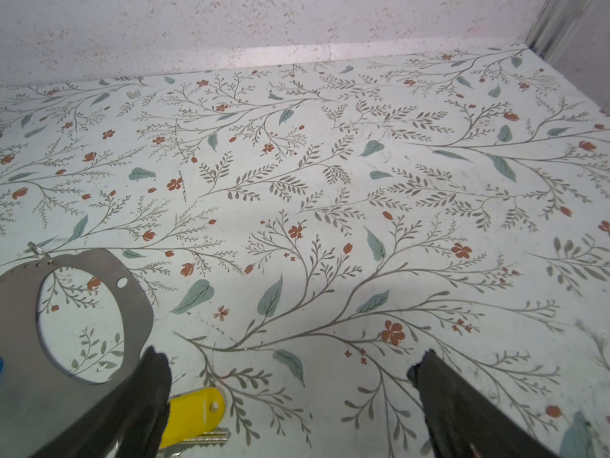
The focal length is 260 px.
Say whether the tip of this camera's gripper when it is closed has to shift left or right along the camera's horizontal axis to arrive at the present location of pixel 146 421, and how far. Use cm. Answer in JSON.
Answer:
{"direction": "left", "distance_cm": 4.6}

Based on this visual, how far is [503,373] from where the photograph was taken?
169 mm

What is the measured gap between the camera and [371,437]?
153 mm

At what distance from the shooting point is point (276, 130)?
309 millimetres

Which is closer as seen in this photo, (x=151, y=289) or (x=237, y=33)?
(x=151, y=289)

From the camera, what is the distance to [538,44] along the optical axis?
418 millimetres

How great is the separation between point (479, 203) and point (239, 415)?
25.3 cm

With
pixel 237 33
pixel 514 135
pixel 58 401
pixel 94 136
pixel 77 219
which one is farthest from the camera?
pixel 237 33

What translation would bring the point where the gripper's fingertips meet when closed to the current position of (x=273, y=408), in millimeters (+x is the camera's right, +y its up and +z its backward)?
(-16, -56, -66)

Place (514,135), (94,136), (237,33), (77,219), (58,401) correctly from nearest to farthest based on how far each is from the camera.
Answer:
1. (58,401)
2. (77,219)
3. (514,135)
4. (94,136)
5. (237,33)

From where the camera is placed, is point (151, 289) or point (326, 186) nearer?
point (151, 289)

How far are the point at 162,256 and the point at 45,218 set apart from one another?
14.1 cm

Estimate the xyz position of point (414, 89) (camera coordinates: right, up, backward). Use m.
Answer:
(0.147, 0.175, -0.345)

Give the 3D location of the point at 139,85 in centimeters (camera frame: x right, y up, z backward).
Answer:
(-25.5, 20.7, -37.9)

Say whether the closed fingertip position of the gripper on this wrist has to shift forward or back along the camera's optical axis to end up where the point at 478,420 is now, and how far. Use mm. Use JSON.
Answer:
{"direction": "back", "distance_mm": 28}

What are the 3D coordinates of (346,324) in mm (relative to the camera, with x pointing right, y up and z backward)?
(29, -64, -187)

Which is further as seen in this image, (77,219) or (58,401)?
(77,219)

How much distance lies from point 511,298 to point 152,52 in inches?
22.23

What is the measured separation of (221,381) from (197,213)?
141 millimetres

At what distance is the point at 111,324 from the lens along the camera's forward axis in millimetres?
191

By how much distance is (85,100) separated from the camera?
1.190ft

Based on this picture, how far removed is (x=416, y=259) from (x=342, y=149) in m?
0.139

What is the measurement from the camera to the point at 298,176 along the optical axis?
0.266 meters

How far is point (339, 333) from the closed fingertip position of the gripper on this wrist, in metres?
0.095

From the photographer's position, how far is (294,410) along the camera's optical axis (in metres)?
0.161

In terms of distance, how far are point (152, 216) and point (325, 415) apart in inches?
8.52

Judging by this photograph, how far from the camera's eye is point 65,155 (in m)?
0.297
